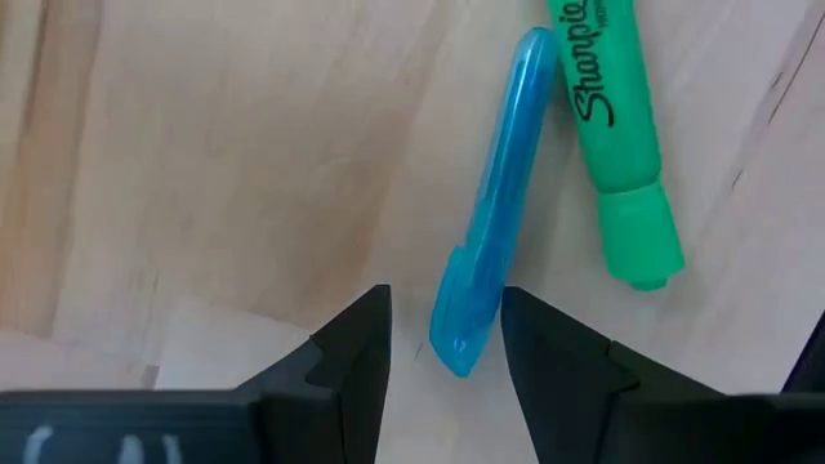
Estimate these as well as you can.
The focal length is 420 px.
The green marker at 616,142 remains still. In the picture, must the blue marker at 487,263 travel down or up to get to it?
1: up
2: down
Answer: 1: up
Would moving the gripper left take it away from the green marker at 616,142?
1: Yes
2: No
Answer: 1: Yes
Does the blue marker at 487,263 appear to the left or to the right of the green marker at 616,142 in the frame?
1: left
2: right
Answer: 1: left
